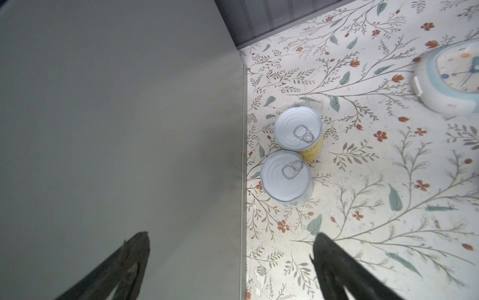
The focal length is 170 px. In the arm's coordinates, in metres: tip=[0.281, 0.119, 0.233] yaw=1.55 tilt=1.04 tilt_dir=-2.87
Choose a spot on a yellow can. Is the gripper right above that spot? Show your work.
Yellow can: at (298, 125)
Going straight down, the gripper lands at: (290, 242)
Error right in the picture ≈ 0.050 m
Error up in the picture ≈ 0.157 m
Picture right, in the arm's axes = (cos(yaw), sin(yaw)) = (cos(1.55), sin(1.55)) = (0.021, 1.000)
Picture up, in the arm's axes = (-sin(yaw), cos(yaw)) = (-1.000, 0.021)
Move = error right * picture right + error up * picture up = 0.050 * (0.021, 1.000) + 0.157 * (-1.000, 0.021) = (-0.156, 0.053) m
New position = tip + move = (0.281, 0.119) + (-0.156, 0.053) = (0.125, 0.172) m
Length of the move = sqrt((-0.156)^2 + 0.053^2) = 0.165 m
Lined up (within 0.02 m)? 0.165 >= 0.02, so no
